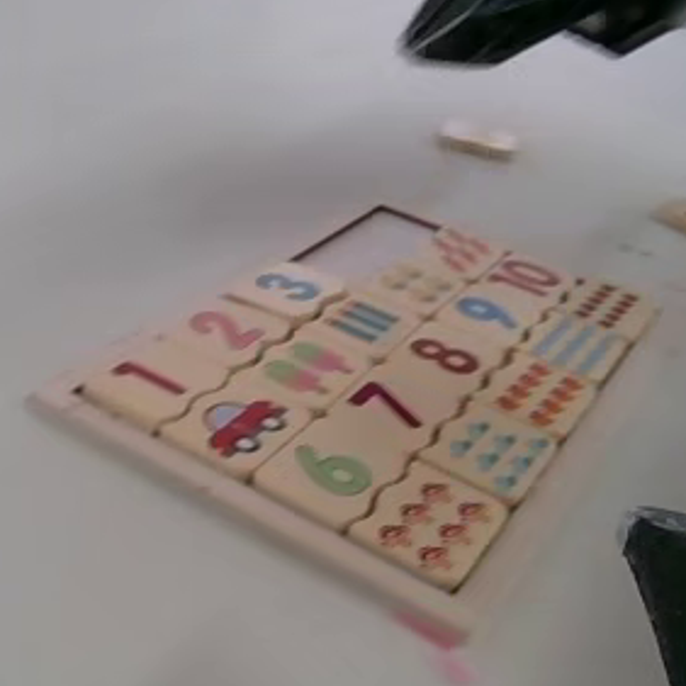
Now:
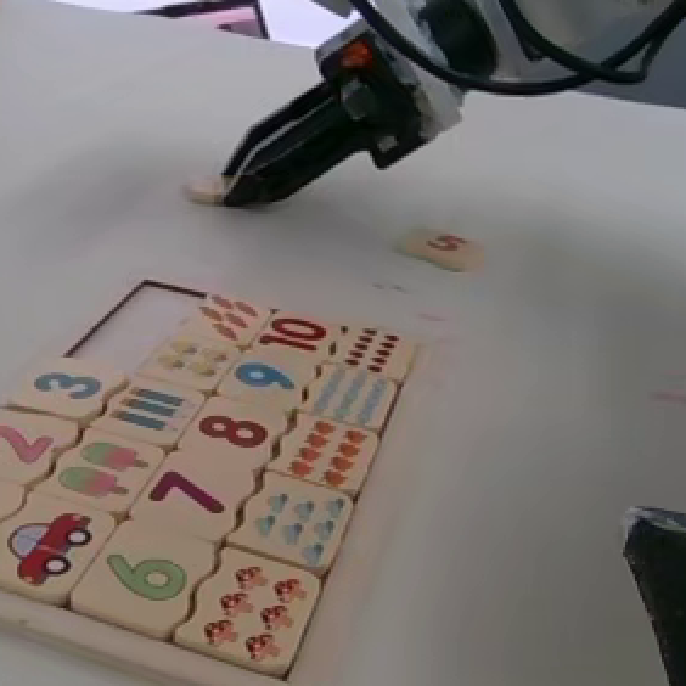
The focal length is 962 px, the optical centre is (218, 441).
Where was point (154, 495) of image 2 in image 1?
[354, 399]
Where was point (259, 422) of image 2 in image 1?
[472, 352]
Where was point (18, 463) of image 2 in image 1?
[226, 348]
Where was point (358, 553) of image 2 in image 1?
[555, 493]
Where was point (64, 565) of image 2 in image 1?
[253, 445]
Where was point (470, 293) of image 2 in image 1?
out of view
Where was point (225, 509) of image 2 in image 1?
[422, 426]
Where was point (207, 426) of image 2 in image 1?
[419, 348]
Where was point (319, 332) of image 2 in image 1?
[552, 280]
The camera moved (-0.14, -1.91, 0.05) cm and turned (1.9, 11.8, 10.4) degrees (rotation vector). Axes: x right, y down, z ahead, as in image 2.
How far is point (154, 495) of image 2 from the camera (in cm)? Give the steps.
In image 1: (354, 399)
Lens distortion: small
Without the rotation = (354, 399) rotated by (-1.9, -11.8, -10.4) degrees = (149, 425)
Shift in y = 425 - 495 = -70 px
Pixels from centre = 425 - 441 = -16 px
Depth = (focal length · move down - pixels from centre · move ahead) / shift = (962 · (-1.91) - (-16) · 0.05) / (-70) = (-1837.42 - (-0.8)) / (-70) = -1836.62 / (-70) = 26.2 cm
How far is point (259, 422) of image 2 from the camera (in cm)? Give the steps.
In image 1: (472, 352)
Lens distortion: small
Without the rotation = (472, 352) rotated by (-1.9, -11.8, -10.4) degrees = (252, 361)
Shift in y = 361 - 422 = -61 px
Pixels from centre = 361 - 441 = -80 px
Depth = (focal length · move down - pixels from centre · move ahead) / shift = (962 · (-1.91) - (-80) · 0.05) / (-61) = (-1837.42 - (-4)) / (-61) = -1833.42 / (-61) = 30.1 cm
